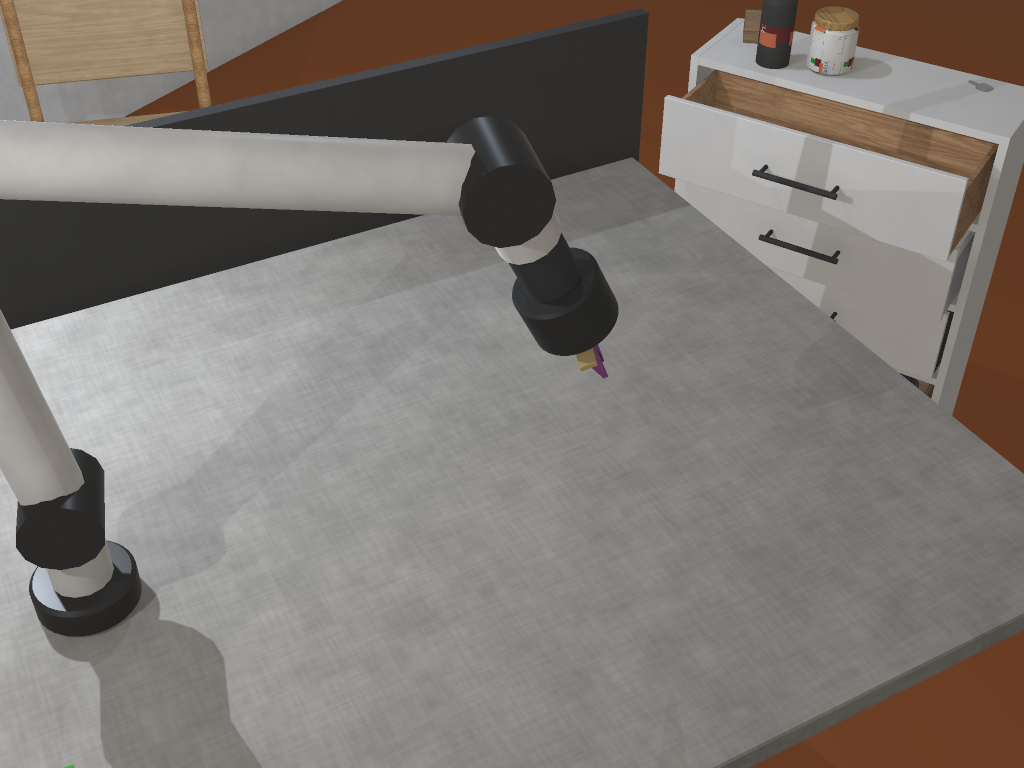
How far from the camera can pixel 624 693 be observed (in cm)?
115.6

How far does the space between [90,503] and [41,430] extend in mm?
89

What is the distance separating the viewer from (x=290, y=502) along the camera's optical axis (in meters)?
1.35

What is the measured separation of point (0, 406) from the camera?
104.8 centimetres

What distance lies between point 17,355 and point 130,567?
0.887 ft

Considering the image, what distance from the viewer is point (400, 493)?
1.36m

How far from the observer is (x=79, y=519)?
112.6cm

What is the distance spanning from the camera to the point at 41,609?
1192mm

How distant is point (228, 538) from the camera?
1306 millimetres

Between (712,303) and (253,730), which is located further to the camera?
(712,303)

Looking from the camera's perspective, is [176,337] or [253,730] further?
[176,337]

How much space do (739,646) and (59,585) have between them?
2.080 feet

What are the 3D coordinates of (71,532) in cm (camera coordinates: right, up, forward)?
(-38.8, -13.1, 113.2)

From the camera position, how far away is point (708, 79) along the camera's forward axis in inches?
92.86

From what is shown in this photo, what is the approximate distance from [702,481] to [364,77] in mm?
677

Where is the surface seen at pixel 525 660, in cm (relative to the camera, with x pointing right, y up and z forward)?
(1.2, -25.5, 118.5)

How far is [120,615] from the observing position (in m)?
1.21

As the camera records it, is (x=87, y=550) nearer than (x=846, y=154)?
Yes

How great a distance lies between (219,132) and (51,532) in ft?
1.31

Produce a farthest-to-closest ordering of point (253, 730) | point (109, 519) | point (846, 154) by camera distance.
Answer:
1. point (846, 154)
2. point (109, 519)
3. point (253, 730)

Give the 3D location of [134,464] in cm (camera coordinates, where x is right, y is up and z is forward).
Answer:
(-40.9, -8.7, 139.2)

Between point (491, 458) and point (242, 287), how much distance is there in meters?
0.46

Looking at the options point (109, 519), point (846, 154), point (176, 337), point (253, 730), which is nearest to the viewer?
point (253, 730)
